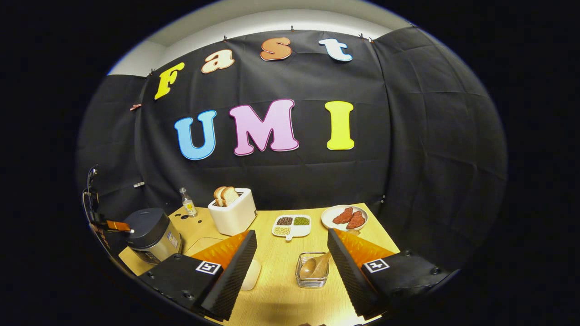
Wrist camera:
I'm checking: the surface at column 343, row 135 further than 0.35 metres from the camera? Return JSON. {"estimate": true}
What's the depth to the surface at column 264, row 112 in m? Return JSON. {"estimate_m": 0.729}
Estimate the distance from the camera to the surface at column 195, row 220. (Unit: m) Return JSON. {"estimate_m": 0.607}
Which one is closer to the lens, the surface at column 232, row 65 or the surface at column 270, row 246, in this image? Return JSON. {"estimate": "surface at column 270, row 246"}
Say whether the surface at column 292, row 193 is located less than 0.36 metres from the camera that shot this. Return JSON. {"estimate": false}
Tell me the distance from the camera to the surface at column 241, row 106. (Unit: m) Return JSON. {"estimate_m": 0.716}
